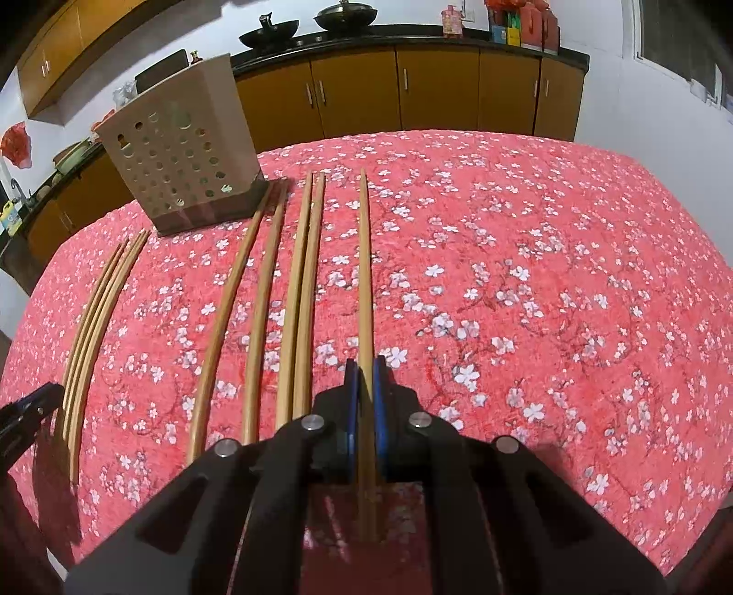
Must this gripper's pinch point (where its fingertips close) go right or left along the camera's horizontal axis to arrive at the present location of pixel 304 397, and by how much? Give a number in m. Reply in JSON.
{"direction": "left", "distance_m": 0.029}

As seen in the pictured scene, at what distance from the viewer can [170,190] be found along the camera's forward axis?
7.71 inches

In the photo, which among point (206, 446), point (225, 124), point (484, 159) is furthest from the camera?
point (484, 159)

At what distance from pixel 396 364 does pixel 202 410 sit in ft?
0.343

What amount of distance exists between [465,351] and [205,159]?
23.0 centimetres

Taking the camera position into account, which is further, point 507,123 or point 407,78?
point 507,123

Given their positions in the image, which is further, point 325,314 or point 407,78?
point 407,78

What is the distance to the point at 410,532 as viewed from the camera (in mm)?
84

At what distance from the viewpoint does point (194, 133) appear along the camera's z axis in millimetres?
157

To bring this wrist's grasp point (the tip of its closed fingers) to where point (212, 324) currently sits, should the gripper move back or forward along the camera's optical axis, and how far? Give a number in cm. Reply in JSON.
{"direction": "forward", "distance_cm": 2.9}

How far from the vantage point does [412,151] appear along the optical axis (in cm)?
27.5

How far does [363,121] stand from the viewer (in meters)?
1.150

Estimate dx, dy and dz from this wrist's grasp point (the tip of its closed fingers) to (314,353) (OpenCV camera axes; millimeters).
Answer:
(-27, -9, 11)

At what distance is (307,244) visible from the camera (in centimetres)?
18.6

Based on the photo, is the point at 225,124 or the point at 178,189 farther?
the point at 178,189

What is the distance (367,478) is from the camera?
9.9cm

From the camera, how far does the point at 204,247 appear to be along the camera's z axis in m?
0.209

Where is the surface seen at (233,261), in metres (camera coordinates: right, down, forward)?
(-0.098, -0.028, 0.192)

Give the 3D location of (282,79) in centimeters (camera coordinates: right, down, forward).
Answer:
(-36.5, -96.5, 92.0)

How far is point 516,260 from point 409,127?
1.325 metres

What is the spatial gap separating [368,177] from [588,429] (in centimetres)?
25.4

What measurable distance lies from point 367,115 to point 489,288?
130.0 centimetres

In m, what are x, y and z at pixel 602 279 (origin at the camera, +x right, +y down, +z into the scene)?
(0.167, -0.013, 0.146)

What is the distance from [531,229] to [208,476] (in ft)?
0.763

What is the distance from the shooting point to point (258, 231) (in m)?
0.211

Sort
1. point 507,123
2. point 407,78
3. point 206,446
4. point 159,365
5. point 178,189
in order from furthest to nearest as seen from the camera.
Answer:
1. point 507,123
2. point 407,78
3. point 178,189
4. point 159,365
5. point 206,446

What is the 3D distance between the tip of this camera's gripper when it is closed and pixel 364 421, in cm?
2.3
